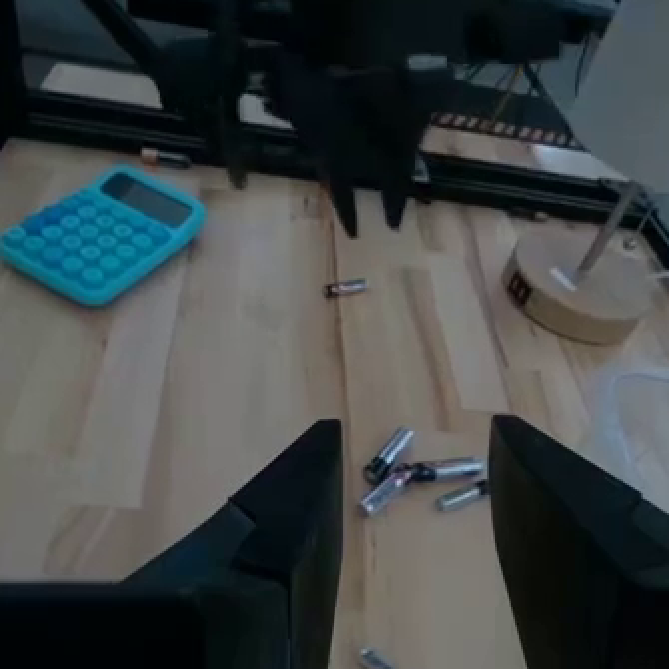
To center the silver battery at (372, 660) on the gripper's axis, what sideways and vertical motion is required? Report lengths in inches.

0.2 to the right, 9.6 down

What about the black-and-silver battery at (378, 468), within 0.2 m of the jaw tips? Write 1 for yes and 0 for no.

0

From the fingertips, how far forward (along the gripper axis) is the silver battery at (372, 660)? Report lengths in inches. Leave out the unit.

7.0

